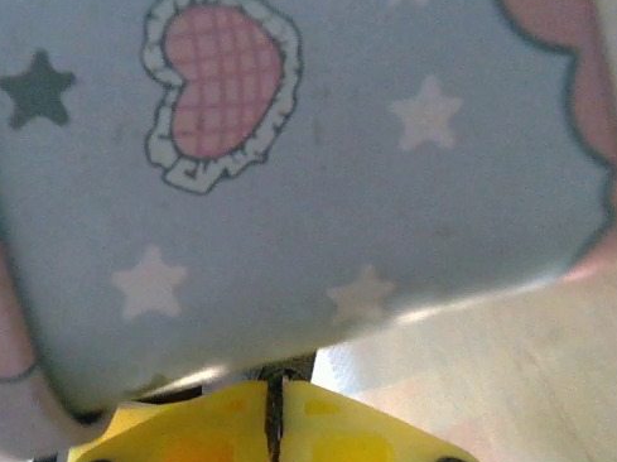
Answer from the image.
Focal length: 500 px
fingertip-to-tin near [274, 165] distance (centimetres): 5.4
